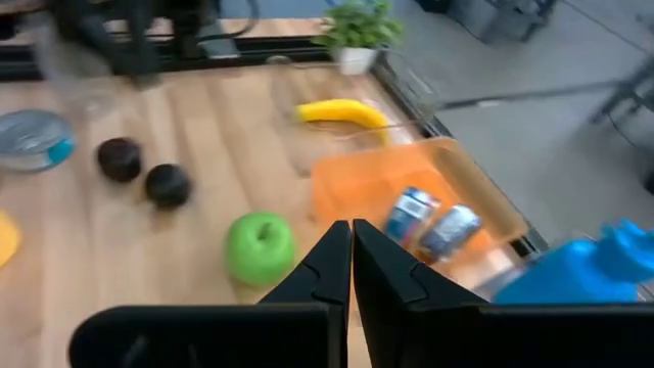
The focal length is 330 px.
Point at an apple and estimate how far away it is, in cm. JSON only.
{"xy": [260, 235], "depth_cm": 35.7}
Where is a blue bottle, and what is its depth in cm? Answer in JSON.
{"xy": [594, 271], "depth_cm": 31.3}
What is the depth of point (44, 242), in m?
0.369
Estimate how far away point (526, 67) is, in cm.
288.7
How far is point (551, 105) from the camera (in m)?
2.553
